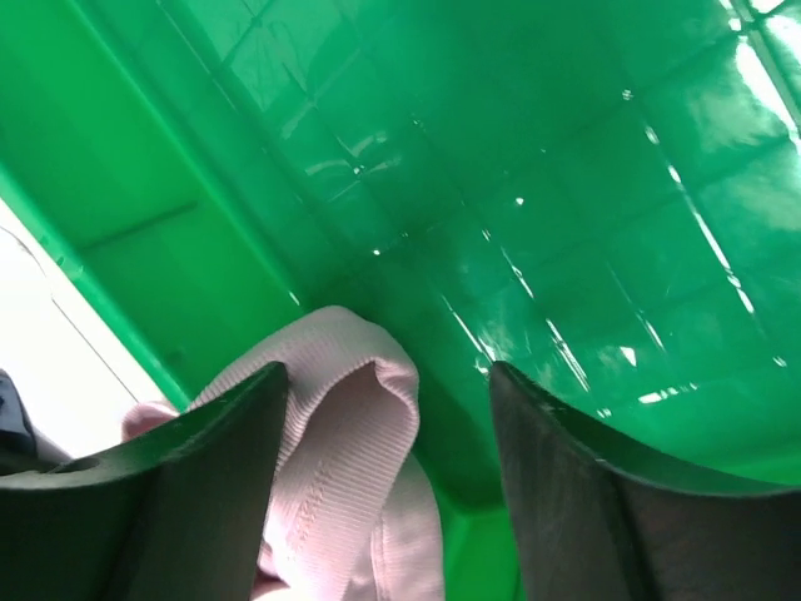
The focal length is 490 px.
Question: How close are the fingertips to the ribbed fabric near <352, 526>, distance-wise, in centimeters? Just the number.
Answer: 5.3

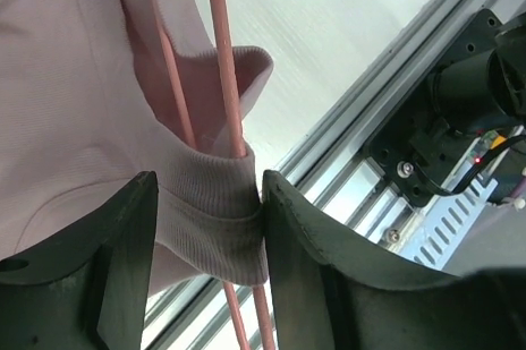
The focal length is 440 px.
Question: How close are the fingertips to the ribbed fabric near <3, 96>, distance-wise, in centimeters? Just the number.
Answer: 16.5

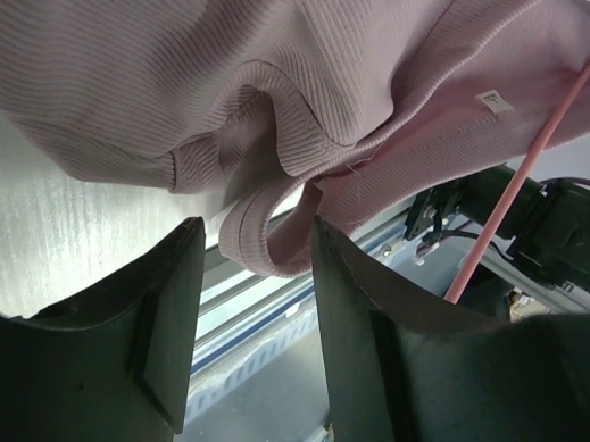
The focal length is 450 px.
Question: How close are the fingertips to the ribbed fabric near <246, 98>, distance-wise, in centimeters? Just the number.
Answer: 4.5

